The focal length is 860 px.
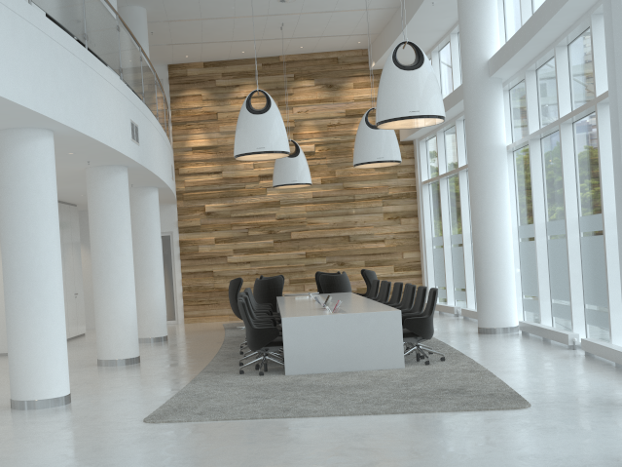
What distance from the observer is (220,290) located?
22.1 meters

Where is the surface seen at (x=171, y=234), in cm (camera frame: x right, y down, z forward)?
(-362, 2, 2224)

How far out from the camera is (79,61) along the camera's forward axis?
33.1ft

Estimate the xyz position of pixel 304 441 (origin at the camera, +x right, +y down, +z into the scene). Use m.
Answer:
(-0.06, 1.66, 6.89)

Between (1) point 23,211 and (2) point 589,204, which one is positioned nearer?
(1) point 23,211

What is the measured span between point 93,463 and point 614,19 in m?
4.78

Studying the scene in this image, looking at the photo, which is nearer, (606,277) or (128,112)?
(606,277)

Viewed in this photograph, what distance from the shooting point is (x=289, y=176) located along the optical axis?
1892 cm

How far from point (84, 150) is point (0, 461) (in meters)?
5.62

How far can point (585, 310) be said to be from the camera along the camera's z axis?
488 inches

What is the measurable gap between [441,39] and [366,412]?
13.3 meters

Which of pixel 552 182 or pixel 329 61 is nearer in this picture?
pixel 552 182

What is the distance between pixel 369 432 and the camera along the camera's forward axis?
7115mm

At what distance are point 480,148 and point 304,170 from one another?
5.17 m

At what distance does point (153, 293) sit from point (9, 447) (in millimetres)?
9789

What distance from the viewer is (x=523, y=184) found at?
15.2 meters

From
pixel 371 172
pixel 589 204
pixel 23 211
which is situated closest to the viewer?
pixel 23 211

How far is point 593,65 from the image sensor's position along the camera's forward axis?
1099 centimetres

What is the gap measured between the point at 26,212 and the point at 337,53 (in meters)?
14.2

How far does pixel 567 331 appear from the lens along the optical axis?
12329mm

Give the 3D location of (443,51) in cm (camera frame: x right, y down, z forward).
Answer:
(299, -414, 2013)

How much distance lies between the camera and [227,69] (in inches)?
877

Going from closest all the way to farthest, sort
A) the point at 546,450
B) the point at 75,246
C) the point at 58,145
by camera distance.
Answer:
the point at 546,450 < the point at 58,145 < the point at 75,246
